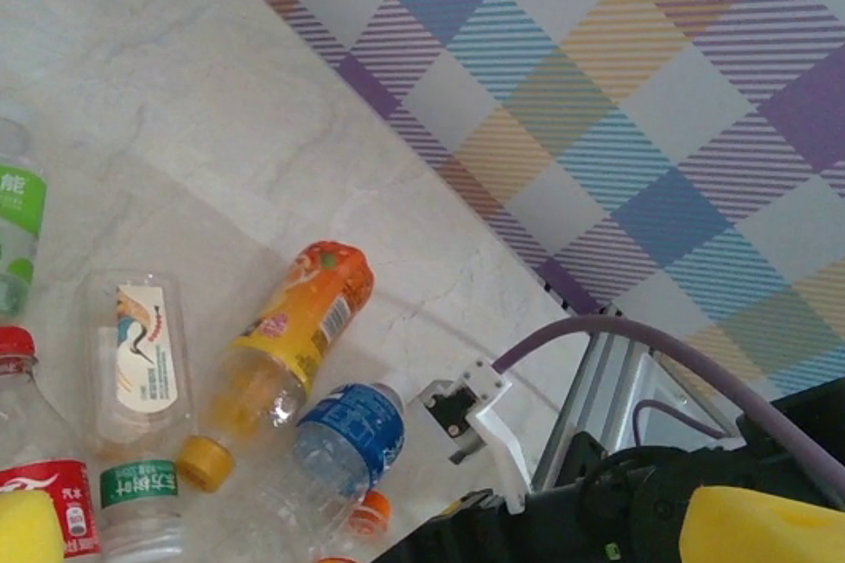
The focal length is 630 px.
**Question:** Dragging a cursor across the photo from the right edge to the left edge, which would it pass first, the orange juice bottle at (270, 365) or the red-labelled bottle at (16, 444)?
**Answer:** the orange juice bottle

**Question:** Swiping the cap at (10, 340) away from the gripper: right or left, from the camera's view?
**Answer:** left

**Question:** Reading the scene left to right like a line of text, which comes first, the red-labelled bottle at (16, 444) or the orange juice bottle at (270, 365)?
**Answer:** the red-labelled bottle

